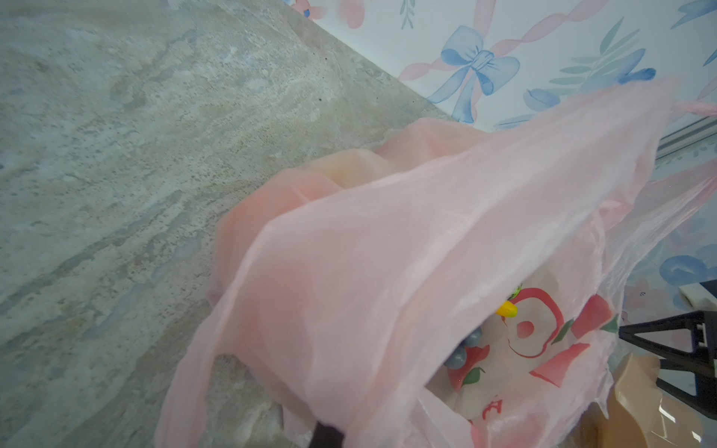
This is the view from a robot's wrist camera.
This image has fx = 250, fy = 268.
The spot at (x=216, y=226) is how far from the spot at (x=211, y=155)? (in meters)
around 0.051 m
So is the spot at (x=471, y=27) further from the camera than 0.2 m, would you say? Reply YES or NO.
YES
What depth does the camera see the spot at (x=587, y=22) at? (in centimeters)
around 36.6 cm
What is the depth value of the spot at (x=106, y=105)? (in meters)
around 0.153 m
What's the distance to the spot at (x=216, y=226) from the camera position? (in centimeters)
around 16.1 cm
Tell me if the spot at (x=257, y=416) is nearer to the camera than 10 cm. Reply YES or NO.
NO
